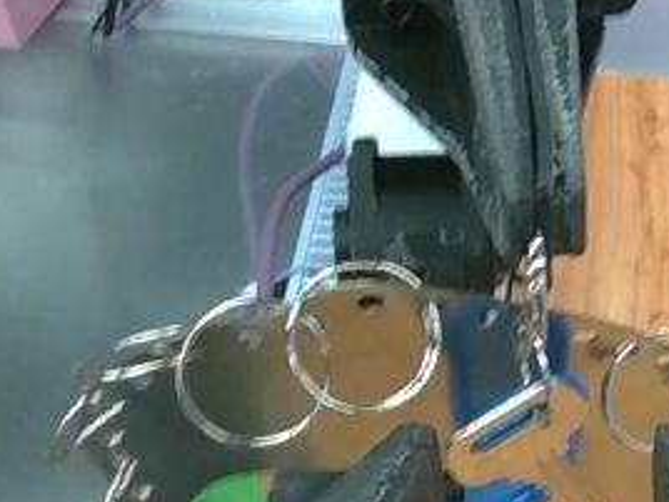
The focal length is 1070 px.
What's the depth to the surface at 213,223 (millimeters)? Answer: 690 millimeters
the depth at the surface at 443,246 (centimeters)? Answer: 48.8 centimeters
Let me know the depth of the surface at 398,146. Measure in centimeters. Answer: 50.6 centimeters
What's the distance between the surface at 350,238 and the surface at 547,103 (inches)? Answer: 13.7 inches
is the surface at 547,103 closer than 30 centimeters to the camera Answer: Yes
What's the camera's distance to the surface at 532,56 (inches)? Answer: 6.1 inches
